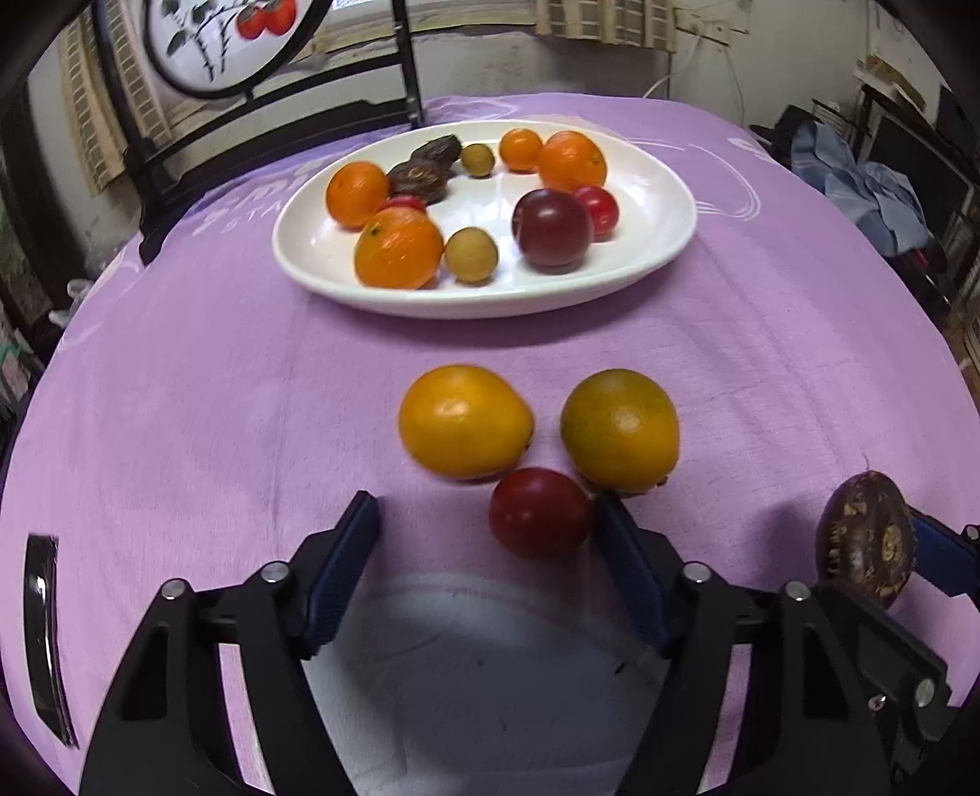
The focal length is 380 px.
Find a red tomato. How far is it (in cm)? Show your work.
Pixel: (539, 511)
Edge pixels: (487, 513), (591, 513)
Size in the image = 591 - 487 = 104 px
Actual size ≈ 3.0 cm
Depth = focal length · actual size / size in the image = 380 · 3.0 / 104 = 11.0 cm
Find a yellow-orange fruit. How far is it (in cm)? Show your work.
Pixel: (465, 422)
Edge pixels: (413, 383), (515, 466)
Size in the image = √((515 - 413)² + (466 - 383)²) = 132 px
Actual size ≈ 4.0 cm
Depth = focal length · actual size / size in the image = 380 · 4.0 / 132 = 11.5 cm
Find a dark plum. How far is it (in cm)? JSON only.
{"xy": [552, 228], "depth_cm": 15.3}
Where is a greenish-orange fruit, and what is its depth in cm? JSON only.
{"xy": [619, 430], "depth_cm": 10.1}
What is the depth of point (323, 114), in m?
0.281
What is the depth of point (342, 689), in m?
0.090
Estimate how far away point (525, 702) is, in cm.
8.7
